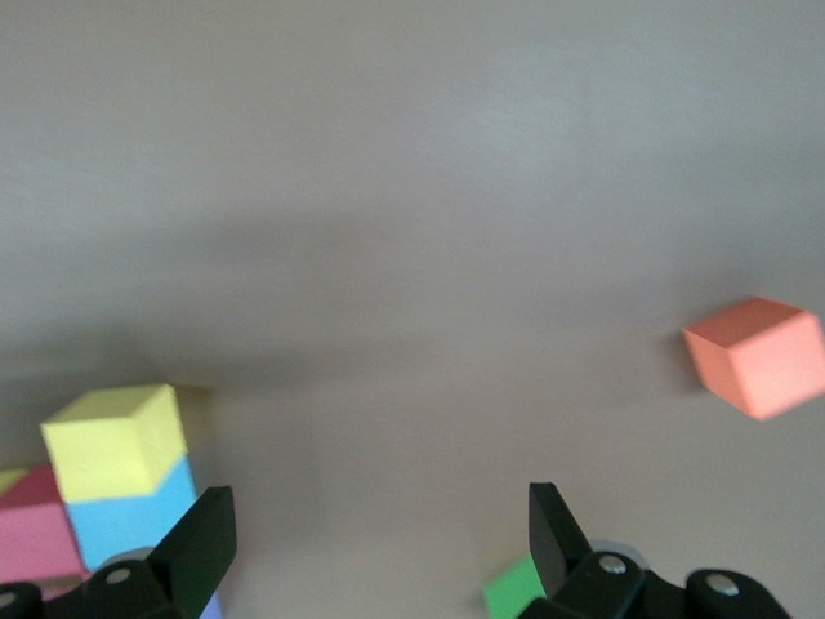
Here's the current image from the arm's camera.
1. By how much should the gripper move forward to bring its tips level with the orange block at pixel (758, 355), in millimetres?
About 186 millimetres
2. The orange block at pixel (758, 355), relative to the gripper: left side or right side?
Right
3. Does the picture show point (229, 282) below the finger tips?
No
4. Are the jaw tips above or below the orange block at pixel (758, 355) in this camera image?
Below
